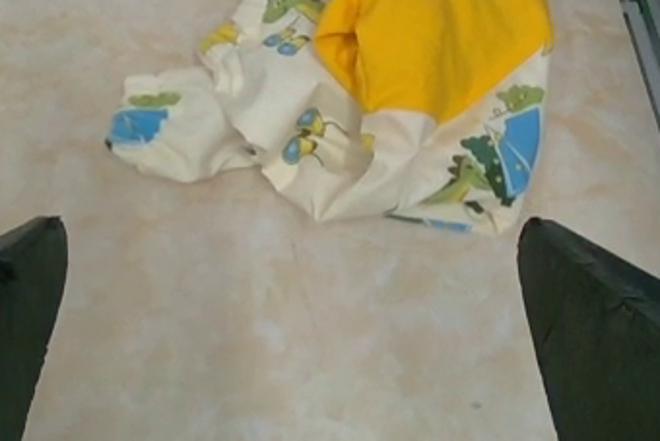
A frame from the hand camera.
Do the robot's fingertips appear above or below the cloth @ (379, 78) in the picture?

In the picture, the robot's fingertips are below the cloth @ (379, 78).

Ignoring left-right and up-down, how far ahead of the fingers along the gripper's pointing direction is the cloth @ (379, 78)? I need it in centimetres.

Approx. 24 cm.

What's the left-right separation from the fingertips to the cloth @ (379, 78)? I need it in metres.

Roughly 0.05 m to the right.

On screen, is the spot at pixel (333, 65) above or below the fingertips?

The spot at pixel (333, 65) appears above the fingertips in the camera image.

